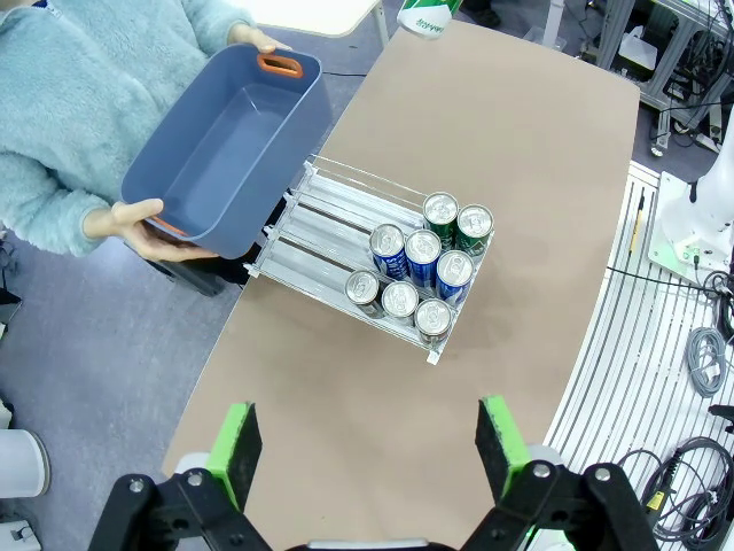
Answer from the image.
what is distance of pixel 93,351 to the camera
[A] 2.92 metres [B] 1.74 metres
[B] 1.74 metres

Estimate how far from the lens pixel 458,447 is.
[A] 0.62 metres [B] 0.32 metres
[A] 0.62 metres

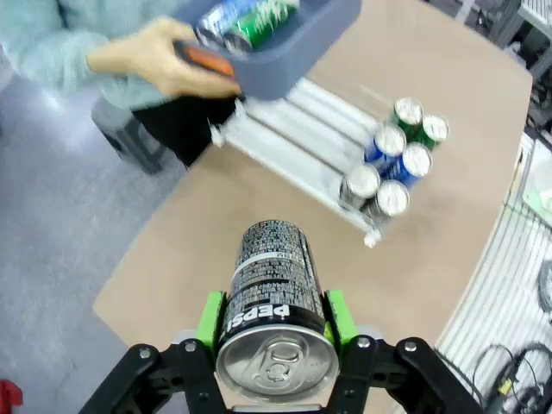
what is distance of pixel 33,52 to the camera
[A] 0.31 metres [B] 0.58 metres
[A] 0.31 metres

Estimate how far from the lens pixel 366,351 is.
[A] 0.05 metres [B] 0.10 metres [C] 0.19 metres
[B] 0.10 metres

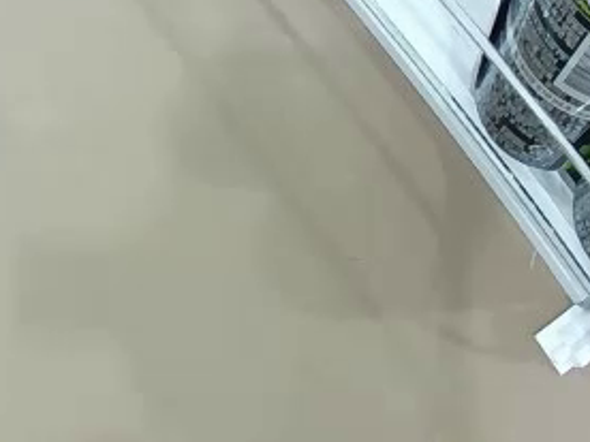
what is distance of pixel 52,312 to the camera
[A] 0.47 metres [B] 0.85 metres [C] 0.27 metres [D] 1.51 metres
[C] 0.27 metres

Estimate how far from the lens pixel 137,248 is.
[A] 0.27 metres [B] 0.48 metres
[A] 0.27 metres

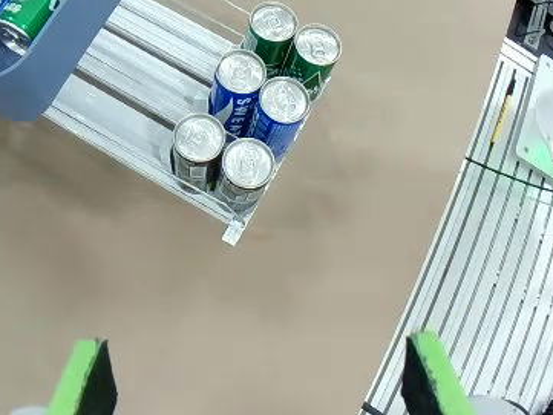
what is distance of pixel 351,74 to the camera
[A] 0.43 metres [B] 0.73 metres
[B] 0.73 metres

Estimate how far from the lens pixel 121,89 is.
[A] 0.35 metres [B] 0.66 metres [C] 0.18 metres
[B] 0.66 metres

